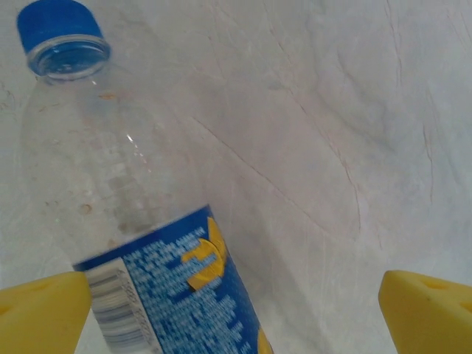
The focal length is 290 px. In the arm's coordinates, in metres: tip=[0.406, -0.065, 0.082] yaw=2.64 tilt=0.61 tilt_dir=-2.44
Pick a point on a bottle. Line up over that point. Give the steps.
Bottle: pixel (151, 251)
Spot straight below the gripper: (226, 280)
Offset right in the picture ≈ -0.025 m
Offset up in the picture ≈ 0.011 m
Picture right, in the arm's axes = (cos(yaw), sin(yaw)) = (cos(2.64), sin(2.64)) = (-0.877, 0.481)
Picture up, in the arm's axes = (-sin(yaw), cos(yaw)) = (-0.481, -0.877)
Move = offset right × picture right + offset up × picture up = -0.025 × (-0.877, 0.481) + 0.011 × (-0.481, -0.877) = (0.017, -0.022) m
New position = tip + move = (0.406, -0.065) + (0.017, -0.022) = (0.423, -0.087) m
Distance to move = √(0.017² + (-0.022)²) = 0.028 m
Already lined up (within 0.02 m)? 0.028 ≥ 0.02, so no
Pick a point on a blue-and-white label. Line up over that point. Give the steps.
Blue-and-white label: pixel (169, 295)
Spot straight below the gripper: (226, 280)
Offset right in the picture ≈ -0.019 m
Offset up in the picture ≈ -0.003 m
Picture right, in the arm's axes = (cos(yaw), sin(yaw)) = (cos(2.64), sin(2.64)) = (-0.877, 0.481)
Picture up, in the arm's axes = (-sin(yaw), cos(yaw)) = (-0.481, -0.877)
Move = offset right × picture right + offset up × picture up = -0.019 × (-0.877, 0.481) + (-0.003) × (-0.481, -0.877) = (0.018, -0.007) m
New position = tip + move = (0.406, -0.065) + (0.018, -0.007) = (0.424, -0.072) m
Distance to move = √(0.018² + (-0.007)²) = 0.019 m
Already lined up (within 0.02 m)? 0.019 < 0.02, so yes
